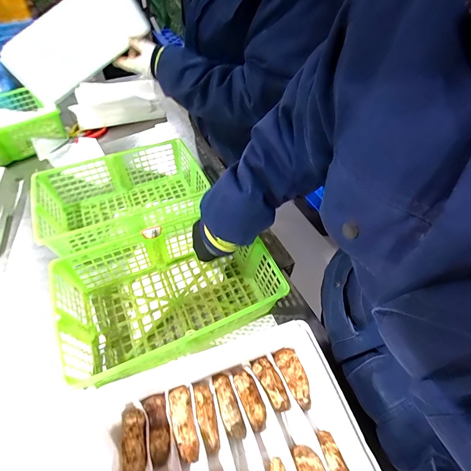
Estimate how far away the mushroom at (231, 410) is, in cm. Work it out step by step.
Endpoints: (218, 373), (239, 439)
Actual size ≈ 9.1 cm
Apparent size = sqrt((239 - 218)^2 + (439 - 373)^2) = 69 px
Focal length ≈ 280 px
Distance = focal length * actual size / apparent size = 280 * 9.1 / 69 = 36.9 cm
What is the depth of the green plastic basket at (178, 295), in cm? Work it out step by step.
Endpoints: (54, 330), (268, 252)
Actual size ≈ 40.2 cm
Apparent size = sqrt((268 - 54)^2 + (330 - 252)^2) = 228 px
Distance = focal length * actual size / apparent size = 280 * 40.2 / 228 = 49.4 cm
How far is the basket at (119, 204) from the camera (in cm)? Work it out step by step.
Endpoints: (31, 220), (206, 176)
Actual size ≈ 40.1 cm
Apparent size = sqrt((206 - 31)^2 + (220 - 176)^2) = 180 px
Distance = focal length * actual size / apparent size = 280 * 40.1 / 180 = 62.4 cm
